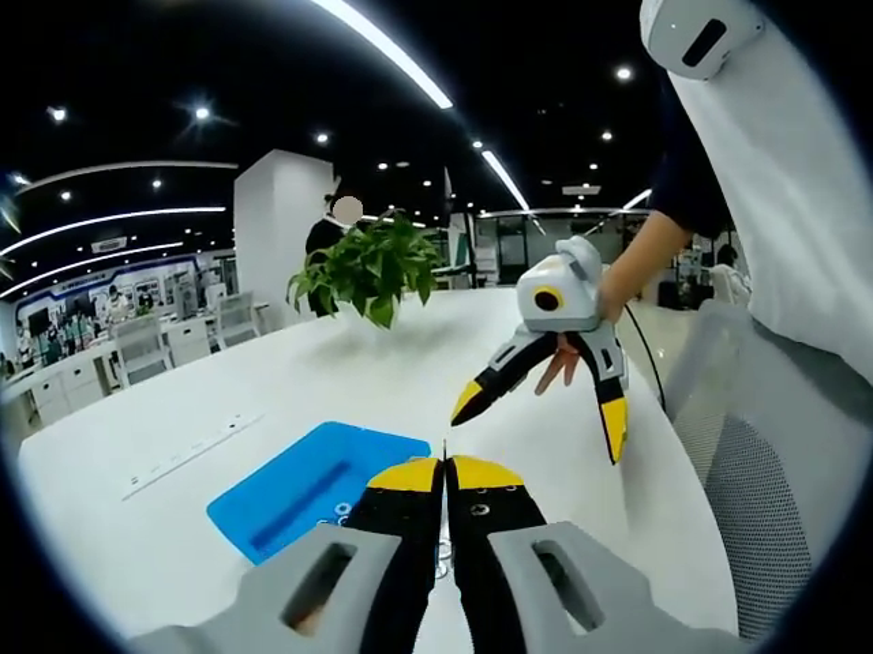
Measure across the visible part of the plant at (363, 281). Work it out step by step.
Physical size: about 30.6 cm
Edges: (325, 305), (428, 241)
Apparent size = sqrt((428 - 325)^2 + (305 - 241)^2) = 121 px
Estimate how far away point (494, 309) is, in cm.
109.8
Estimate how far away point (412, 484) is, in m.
0.086
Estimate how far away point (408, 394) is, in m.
0.440
